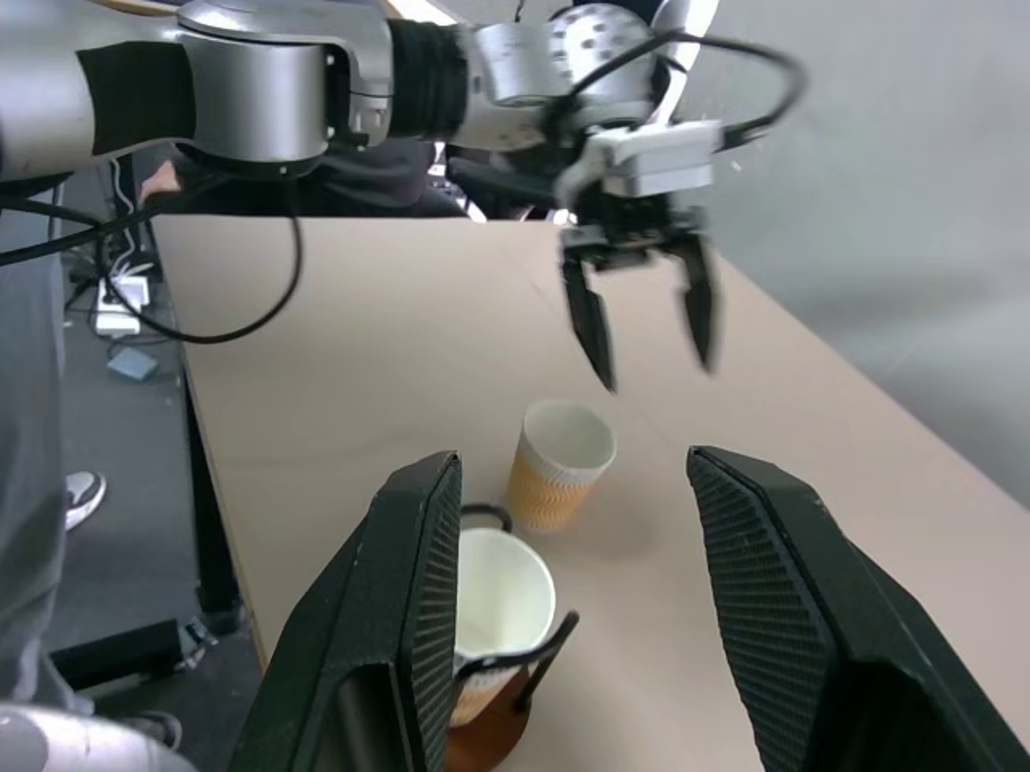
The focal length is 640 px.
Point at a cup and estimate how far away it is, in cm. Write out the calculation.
Location: (567, 446)
Endpoints: (546, 529), (577, 405)
Size in pixels = sqrt((577 - 546)^2 + (529 - 405)^2) = 128 px
Actual size ≈ 9.4 cm
Distance from the camera = focal length * actual size / size in pixels = 640 * 9.4 / 128 = 47.0 cm
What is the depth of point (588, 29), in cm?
32.4
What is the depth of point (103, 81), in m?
0.254
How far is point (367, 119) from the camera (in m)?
0.311
